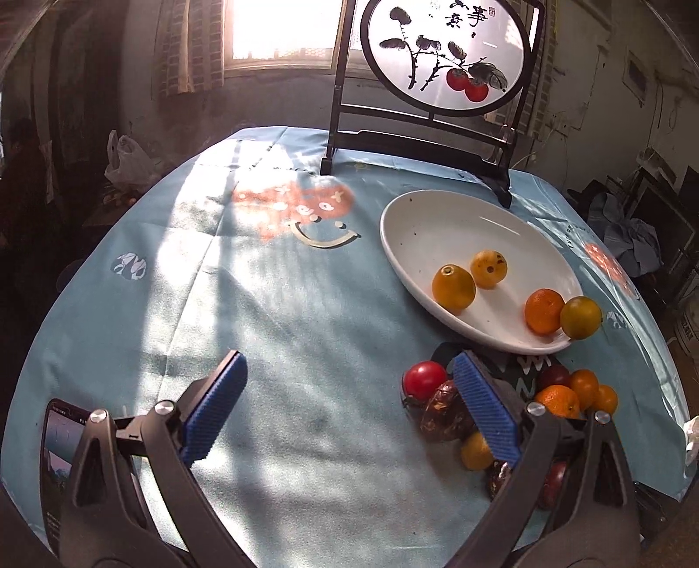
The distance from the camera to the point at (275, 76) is 823 mm.
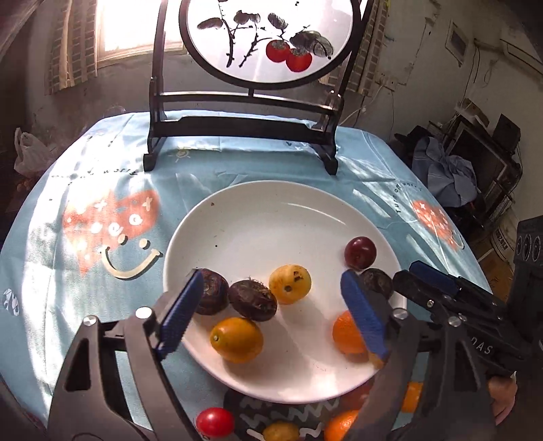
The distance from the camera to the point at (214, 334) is 128 mm.
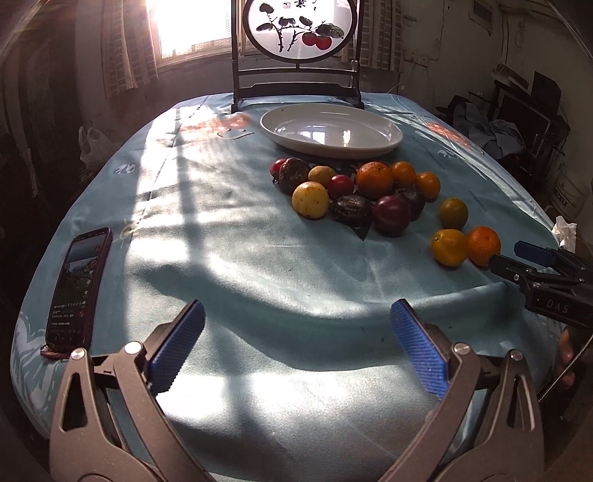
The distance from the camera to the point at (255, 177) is 290 mm.
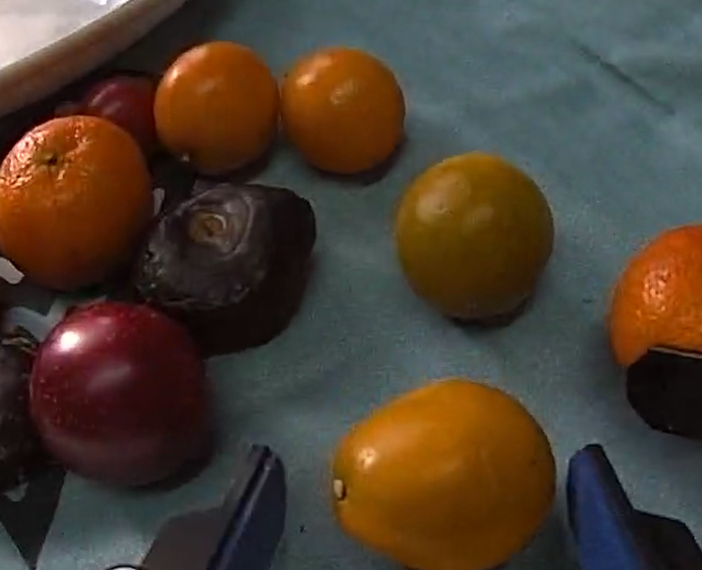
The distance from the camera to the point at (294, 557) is 130 mm.
